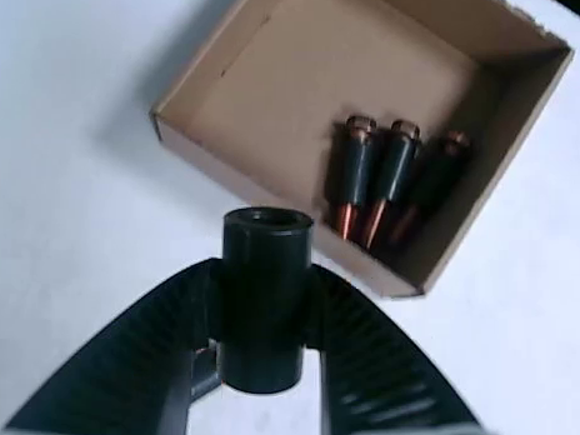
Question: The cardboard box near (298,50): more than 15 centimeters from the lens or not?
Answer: Yes

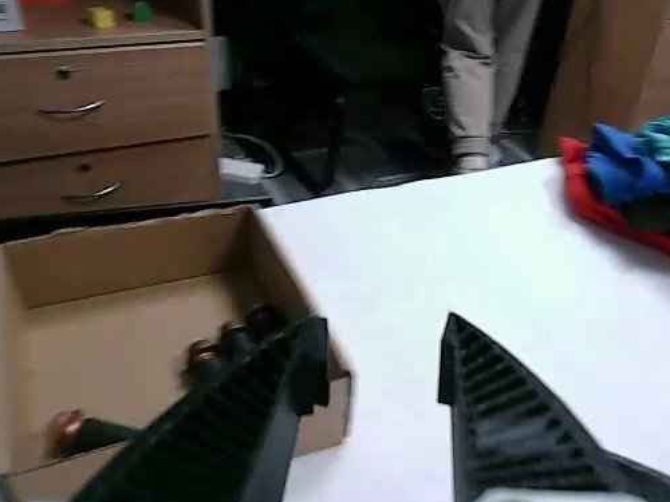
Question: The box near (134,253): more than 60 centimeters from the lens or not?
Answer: No

